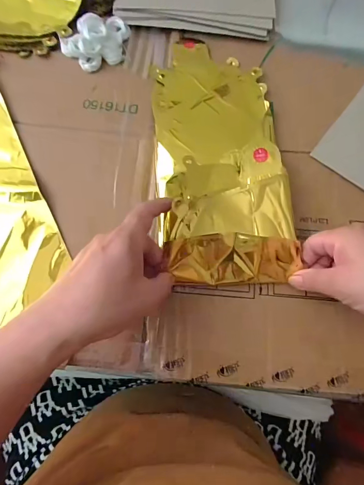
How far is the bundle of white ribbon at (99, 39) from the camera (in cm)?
37.1
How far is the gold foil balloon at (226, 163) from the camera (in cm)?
34.3
